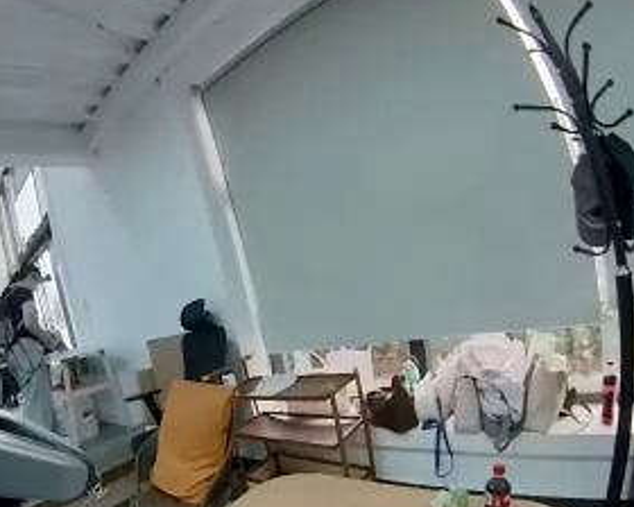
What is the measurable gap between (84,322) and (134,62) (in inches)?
96.48

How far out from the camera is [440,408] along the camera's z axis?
1.466m

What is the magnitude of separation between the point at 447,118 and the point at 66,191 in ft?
10.624

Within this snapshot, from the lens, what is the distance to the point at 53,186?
3.029 metres

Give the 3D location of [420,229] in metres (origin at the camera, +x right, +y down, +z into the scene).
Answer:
(0.475, -0.117, 1.698)

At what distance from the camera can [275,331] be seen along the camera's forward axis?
209.5 centimetres

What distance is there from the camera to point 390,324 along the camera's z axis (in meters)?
1.772

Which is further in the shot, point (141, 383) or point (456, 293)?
point (141, 383)

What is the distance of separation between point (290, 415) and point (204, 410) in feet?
2.296

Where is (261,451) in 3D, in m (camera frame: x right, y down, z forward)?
(-0.278, 1.170, 1.810)

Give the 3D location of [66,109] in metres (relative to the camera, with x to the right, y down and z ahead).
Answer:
(-1.797, -1.264, 2.241)

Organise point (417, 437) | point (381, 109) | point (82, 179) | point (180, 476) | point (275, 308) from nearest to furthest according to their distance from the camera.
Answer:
point (180, 476) → point (417, 437) → point (381, 109) → point (275, 308) → point (82, 179)

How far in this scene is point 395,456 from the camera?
1489 millimetres

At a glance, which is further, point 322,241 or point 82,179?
point 82,179

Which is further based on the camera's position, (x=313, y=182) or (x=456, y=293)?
(x=313, y=182)

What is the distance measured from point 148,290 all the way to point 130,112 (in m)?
1.373

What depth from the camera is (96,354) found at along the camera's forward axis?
2393mm

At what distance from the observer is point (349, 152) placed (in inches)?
72.96

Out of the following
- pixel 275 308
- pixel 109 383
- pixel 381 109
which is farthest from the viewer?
pixel 109 383

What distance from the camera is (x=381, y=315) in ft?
5.877

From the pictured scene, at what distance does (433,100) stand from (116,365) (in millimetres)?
3042

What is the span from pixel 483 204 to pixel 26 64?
2.593 meters

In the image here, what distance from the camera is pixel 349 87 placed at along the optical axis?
1836mm
